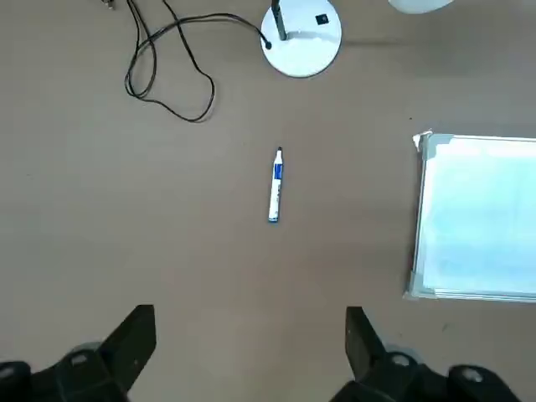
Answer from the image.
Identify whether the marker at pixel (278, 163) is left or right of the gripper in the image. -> right
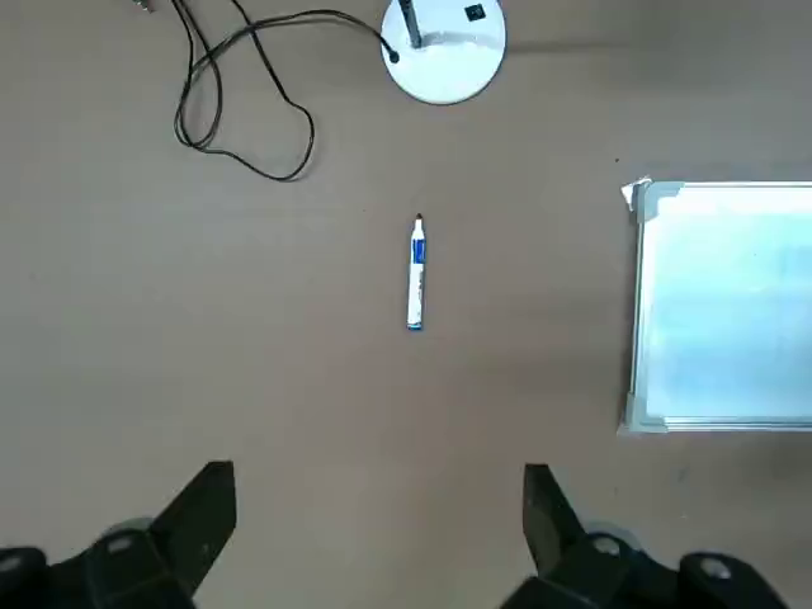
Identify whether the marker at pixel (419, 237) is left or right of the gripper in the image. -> right
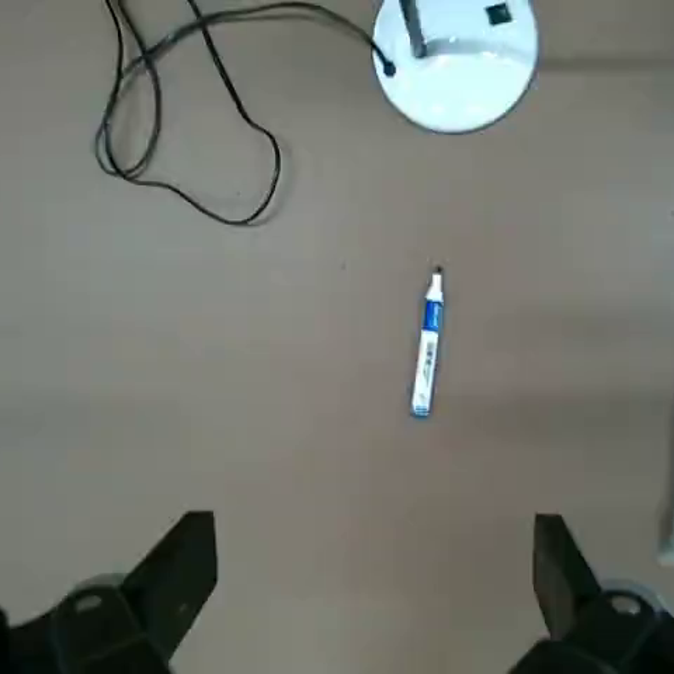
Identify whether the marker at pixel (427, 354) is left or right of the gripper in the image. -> right
